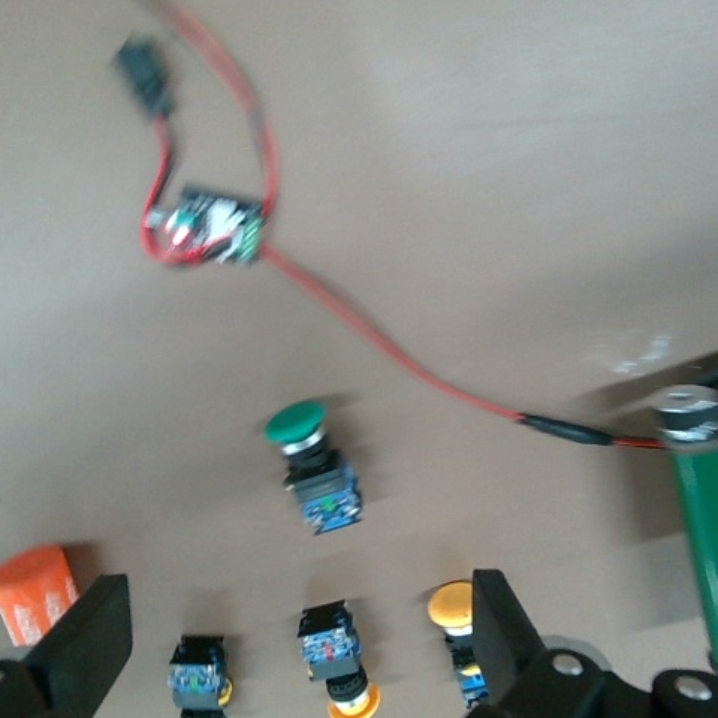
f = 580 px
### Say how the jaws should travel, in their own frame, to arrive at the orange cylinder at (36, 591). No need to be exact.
Left 7 in / down 4 in / forward 8 in

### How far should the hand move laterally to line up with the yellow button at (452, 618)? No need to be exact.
Right 3 in

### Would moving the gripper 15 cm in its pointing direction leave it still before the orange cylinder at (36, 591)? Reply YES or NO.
YES

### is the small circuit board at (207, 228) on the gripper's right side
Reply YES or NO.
NO

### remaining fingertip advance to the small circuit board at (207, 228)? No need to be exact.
7 in

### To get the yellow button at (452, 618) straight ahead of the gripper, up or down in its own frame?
Down

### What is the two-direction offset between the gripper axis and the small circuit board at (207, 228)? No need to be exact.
Left 3 in / up 5 in

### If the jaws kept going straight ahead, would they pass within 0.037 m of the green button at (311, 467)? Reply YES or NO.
YES

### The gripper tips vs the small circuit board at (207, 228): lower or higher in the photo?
Lower

